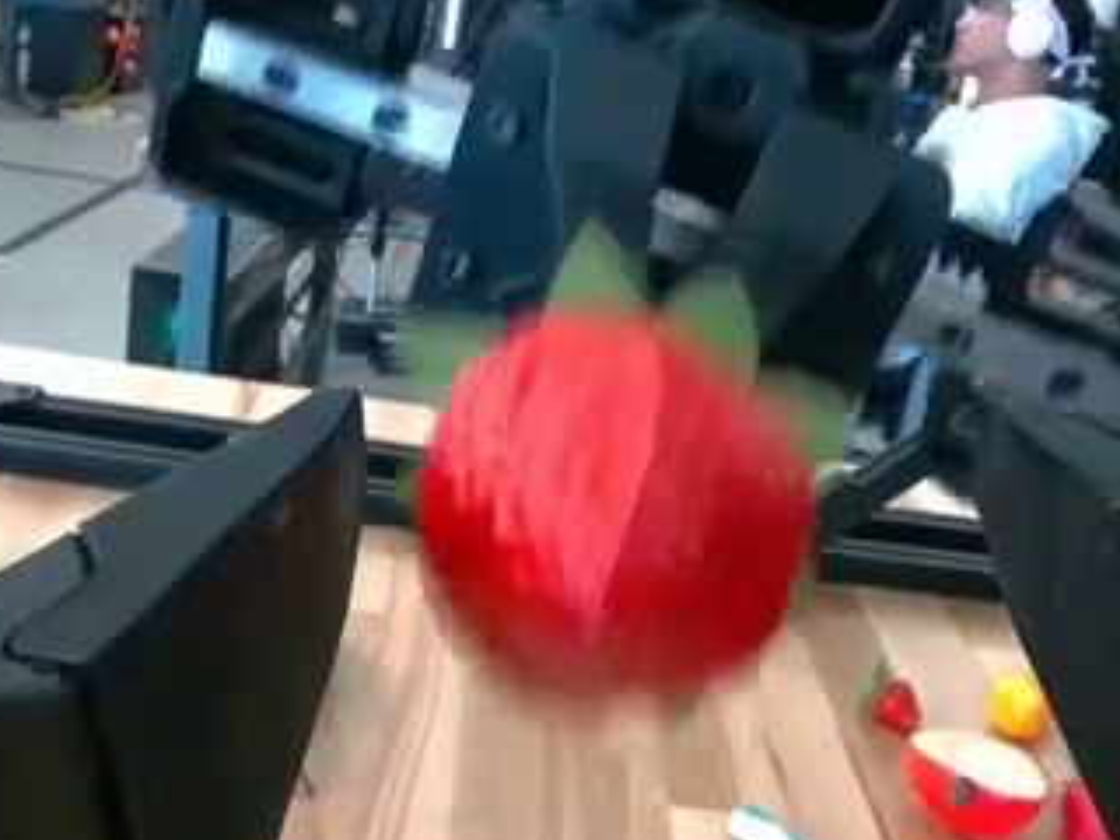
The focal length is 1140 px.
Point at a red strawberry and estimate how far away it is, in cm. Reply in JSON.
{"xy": [614, 488], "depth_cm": 8.1}
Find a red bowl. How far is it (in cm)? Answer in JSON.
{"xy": [978, 782], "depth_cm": 46.0}
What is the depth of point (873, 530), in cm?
70.5
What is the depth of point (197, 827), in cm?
7.2
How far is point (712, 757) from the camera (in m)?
0.498
